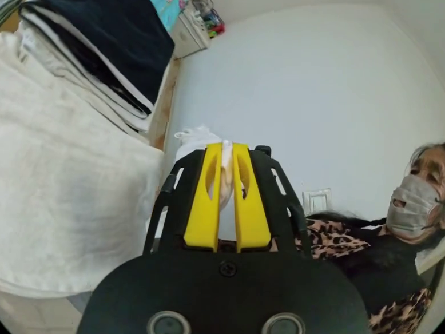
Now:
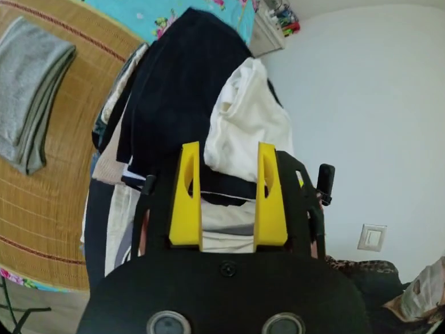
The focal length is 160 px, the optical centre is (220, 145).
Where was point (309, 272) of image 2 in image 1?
on the gripper
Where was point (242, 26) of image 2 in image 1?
[164, 15]
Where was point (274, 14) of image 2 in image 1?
[200, 14]
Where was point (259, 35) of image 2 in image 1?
[185, 36]
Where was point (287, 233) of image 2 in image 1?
on the gripper
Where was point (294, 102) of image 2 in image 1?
[214, 90]
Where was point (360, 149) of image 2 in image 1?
[280, 119]
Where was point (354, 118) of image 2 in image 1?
[272, 94]
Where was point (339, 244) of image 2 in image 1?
hidden
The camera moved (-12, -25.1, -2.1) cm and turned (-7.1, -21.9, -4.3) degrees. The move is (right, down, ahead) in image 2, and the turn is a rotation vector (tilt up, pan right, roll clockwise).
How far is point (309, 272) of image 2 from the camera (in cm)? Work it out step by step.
Match in image 1: it moves with the camera, so can't triangulate
Depth ≈ 4.2 cm
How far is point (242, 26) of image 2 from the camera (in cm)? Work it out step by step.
Match in image 1: (164, 15)
Lens distortion: too large to triangulate
Depth ≈ 75.8 cm
